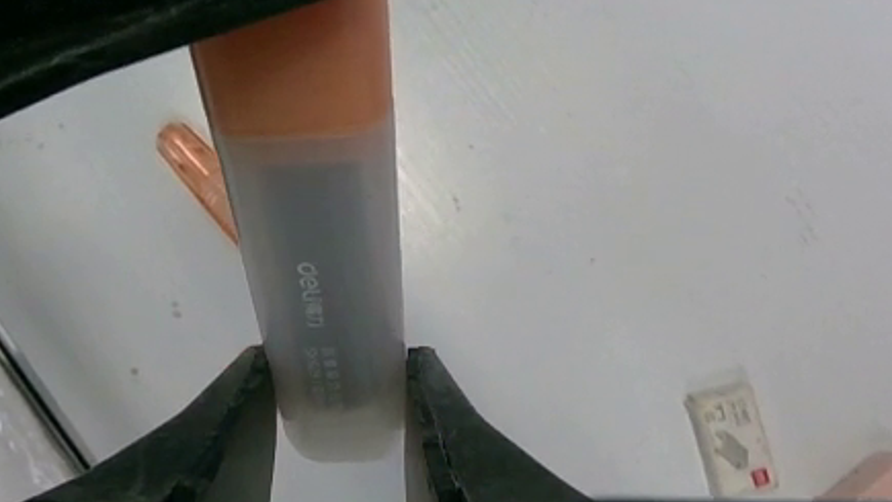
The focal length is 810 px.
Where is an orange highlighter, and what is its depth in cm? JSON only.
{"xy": [296, 87], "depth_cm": 9.9}
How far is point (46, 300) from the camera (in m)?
0.44
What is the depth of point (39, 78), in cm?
7.2
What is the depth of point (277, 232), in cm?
11.4
